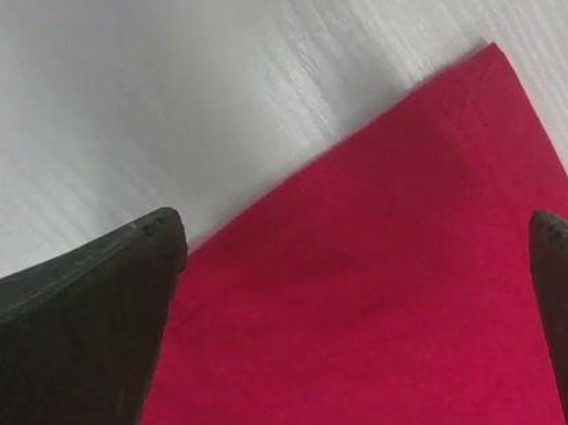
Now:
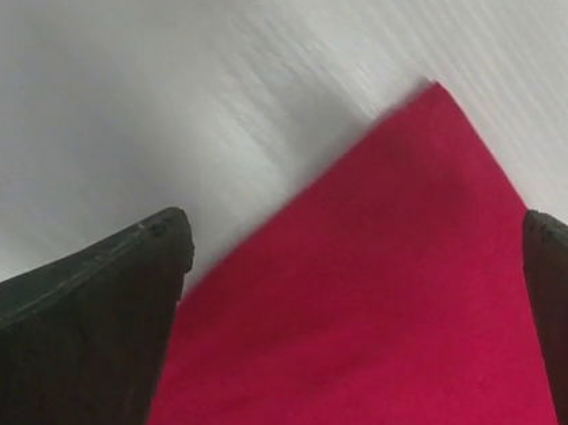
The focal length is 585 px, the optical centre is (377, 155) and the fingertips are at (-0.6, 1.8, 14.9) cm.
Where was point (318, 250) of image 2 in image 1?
[354, 197]
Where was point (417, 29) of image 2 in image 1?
out of view
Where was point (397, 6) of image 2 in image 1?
out of view
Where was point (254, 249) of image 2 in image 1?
[283, 196]
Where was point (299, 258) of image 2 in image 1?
[333, 204]
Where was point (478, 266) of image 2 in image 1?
[512, 228]
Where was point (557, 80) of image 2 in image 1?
out of view
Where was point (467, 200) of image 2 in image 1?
[508, 162]
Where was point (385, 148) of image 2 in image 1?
[434, 104]
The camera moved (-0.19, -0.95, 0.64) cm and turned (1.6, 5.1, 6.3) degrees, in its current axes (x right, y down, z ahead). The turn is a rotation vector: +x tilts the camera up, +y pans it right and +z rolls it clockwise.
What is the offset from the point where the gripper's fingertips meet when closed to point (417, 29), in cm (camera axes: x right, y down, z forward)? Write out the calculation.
In image 1: out of view, so can't triangulate
Depth by eye ~ 16.7 cm
Right of the camera = (x - centre x) * depth / focal length = (417 - 377) * 16.7 / 585 = 1.1 cm
Down from the camera = (y - centre y) * depth / focal length = (29 - 155) * 16.7 / 585 = -3.6 cm
From the fingertips = (right, down, depth) - fingertips = (1.1, -3.6, 16.7) - (-0.6, 1.8, 14.9) = (1.7, -5.4, 1.8) cm
Between the fingers? no
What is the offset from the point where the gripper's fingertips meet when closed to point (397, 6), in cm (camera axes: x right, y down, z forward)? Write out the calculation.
In image 1: out of view, so can't triangulate
Depth by eye ~ 16.4 cm
Right of the camera = (x - centre x) * depth / focal length = (397 - 377) * 16.4 / 585 = 0.6 cm
Down from the camera = (y - centre y) * depth / focal length = (6 - 155) * 16.4 / 585 = -4.2 cm
From the fingertips = (right, down, depth) - fingertips = (0.6, -4.2, 16.4) - (-0.6, 1.8, 14.9) = (1.2, -6.0, 1.5) cm
Between the fingers? no
